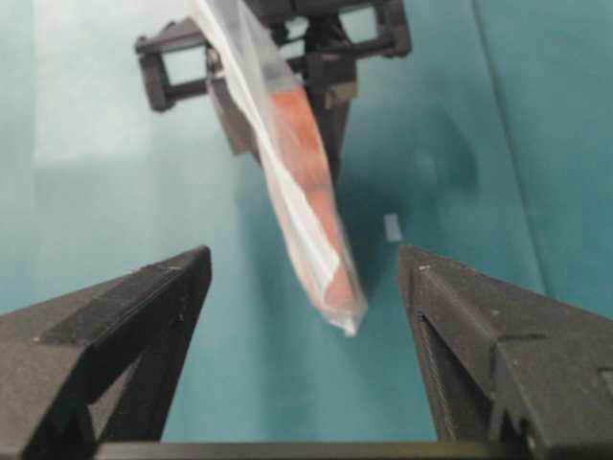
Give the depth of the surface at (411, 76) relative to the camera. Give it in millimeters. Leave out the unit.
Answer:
434
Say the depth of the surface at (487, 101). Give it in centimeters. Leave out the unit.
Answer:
42.1
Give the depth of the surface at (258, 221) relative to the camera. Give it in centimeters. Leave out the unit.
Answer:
41.8
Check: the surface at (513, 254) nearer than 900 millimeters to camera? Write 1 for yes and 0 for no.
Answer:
1
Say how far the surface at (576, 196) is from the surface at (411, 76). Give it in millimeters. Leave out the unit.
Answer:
136
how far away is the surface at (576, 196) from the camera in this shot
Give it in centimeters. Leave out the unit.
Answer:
39.5
